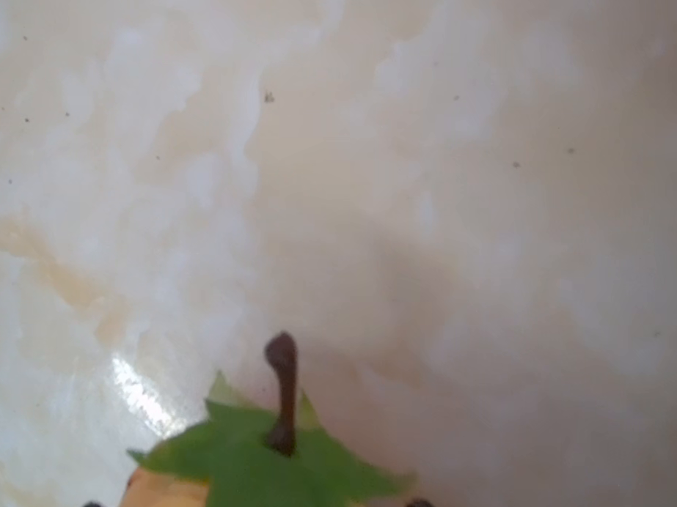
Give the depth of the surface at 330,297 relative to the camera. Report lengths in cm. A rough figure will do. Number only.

11

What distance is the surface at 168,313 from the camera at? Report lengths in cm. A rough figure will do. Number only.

12

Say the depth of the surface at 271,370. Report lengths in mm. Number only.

113

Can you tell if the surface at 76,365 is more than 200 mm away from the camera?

No

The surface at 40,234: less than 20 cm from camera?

Yes

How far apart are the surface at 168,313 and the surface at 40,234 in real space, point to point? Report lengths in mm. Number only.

42

